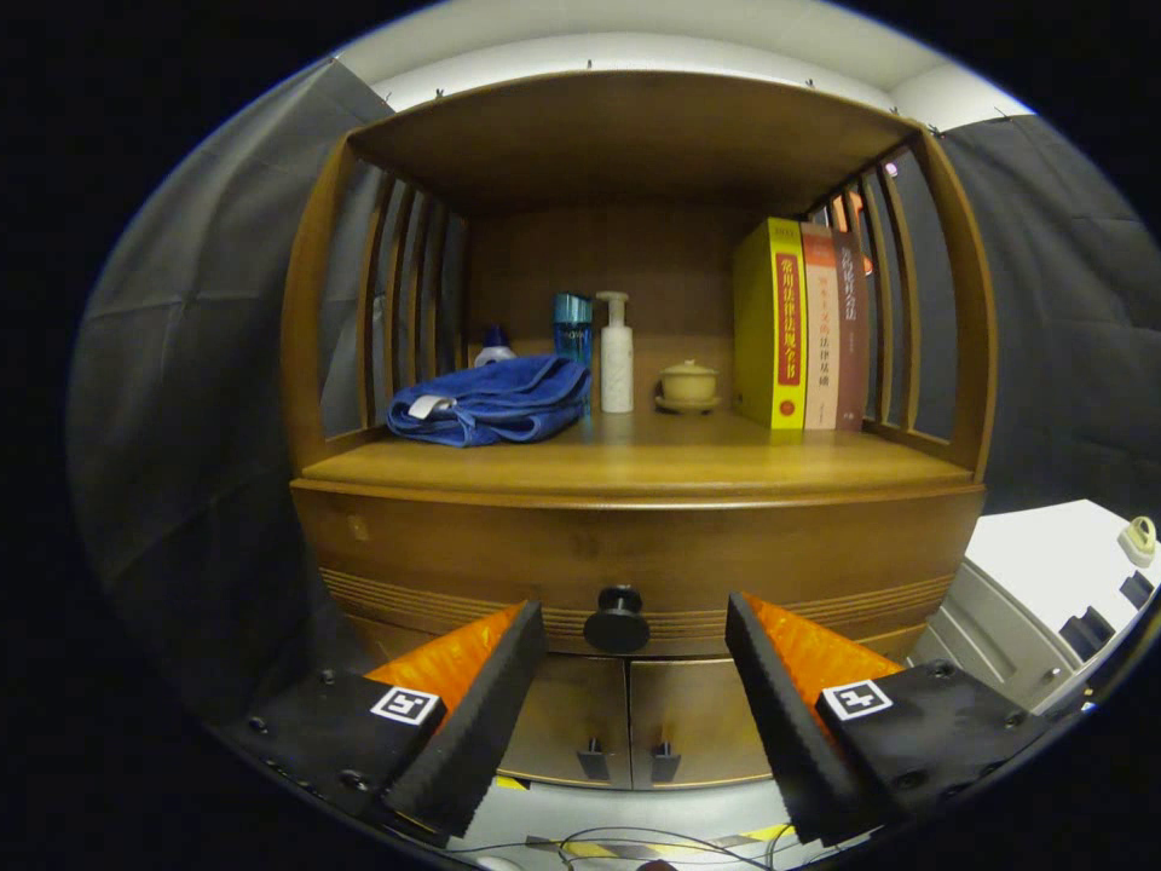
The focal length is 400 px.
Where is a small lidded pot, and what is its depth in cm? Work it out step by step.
Pixel: (688, 386)
Edges: (656, 387), (717, 387)
Apparent span = 717 - 656 = 61 px
Actual span ≈ 8.7 cm
Distance from the camera = focal length · actual span / apparent span = 400 · 8.7 / 61 = 57.0 cm
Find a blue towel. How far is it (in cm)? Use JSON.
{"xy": [491, 402], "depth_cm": 34.8}
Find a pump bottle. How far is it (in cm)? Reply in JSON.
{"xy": [616, 353], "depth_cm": 55.6}
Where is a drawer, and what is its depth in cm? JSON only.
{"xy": [639, 557], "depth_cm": 24.8}
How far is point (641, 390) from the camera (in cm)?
61.6
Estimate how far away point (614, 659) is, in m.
0.270
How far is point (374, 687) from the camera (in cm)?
6.5
